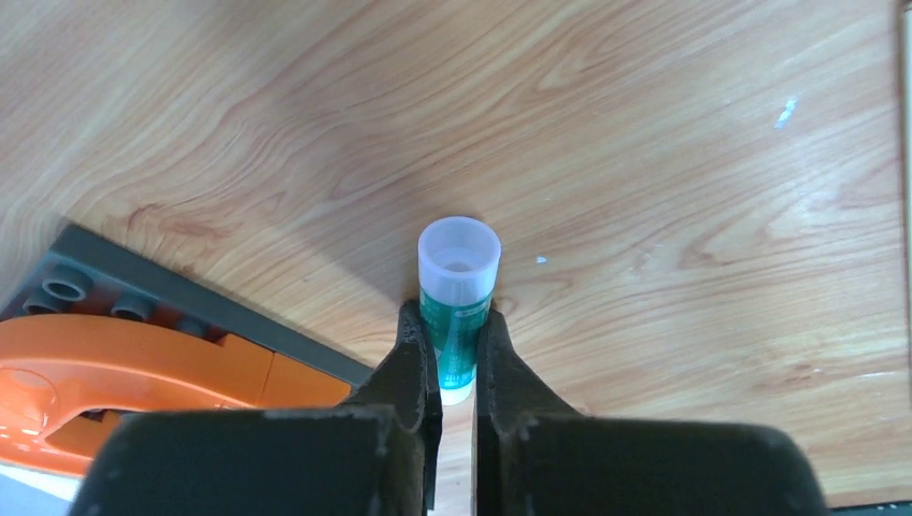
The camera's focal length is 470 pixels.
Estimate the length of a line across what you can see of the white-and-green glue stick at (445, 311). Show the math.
Real size ≈ 1.8 cm
Edge pixels: (421, 311), (488, 311)
Size in the image = 488 - 421 = 67 px
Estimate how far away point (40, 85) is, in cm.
9.0
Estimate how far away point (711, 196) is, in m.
0.11
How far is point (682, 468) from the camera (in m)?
0.03
